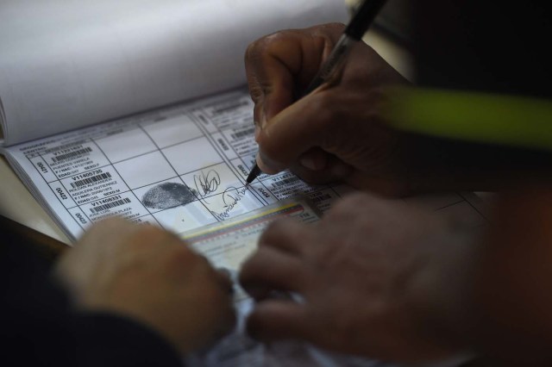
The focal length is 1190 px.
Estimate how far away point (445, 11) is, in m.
0.630
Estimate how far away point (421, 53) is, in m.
0.660
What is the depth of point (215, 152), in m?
0.590
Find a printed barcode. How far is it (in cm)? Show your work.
Pixel: (90, 180)
Endpoints: (71, 185), (110, 174)
Span in pixels = √((110 − 71)² + (185 − 174)²) = 41 px
Physical span ≈ 2.0 cm
Depth = focal length × physical span ÷ span in pixels = 1190 × 2.0 ÷ 41 = 58.0 cm
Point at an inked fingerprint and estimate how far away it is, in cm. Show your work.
Pixel: (167, 195)
Endpoints: (141, 199), (192, 193)
Span in pixels = √((192 − 141)² + (199 − 193)²) = 51 px
Physical span ≈ 2.4 cm
Depth = focal length × physical span ÷ span in pixels = 1190 × 2.4 ÷ 51 = 56.0 cm
